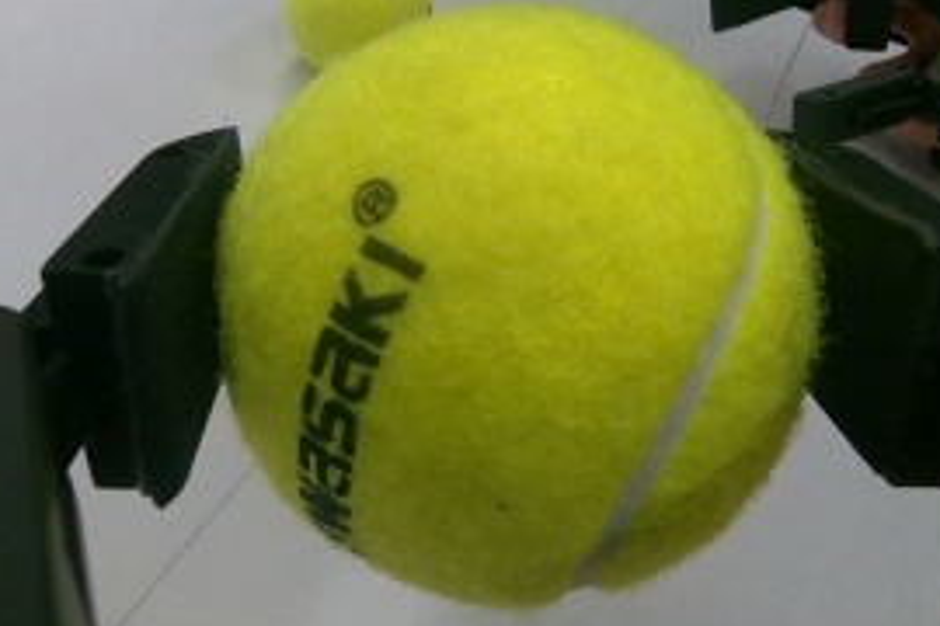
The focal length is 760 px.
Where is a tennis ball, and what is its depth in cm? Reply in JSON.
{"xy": [517, 273], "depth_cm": 7.0}
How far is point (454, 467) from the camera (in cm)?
7.3
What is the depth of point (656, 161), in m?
0.073
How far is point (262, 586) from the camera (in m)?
0.203
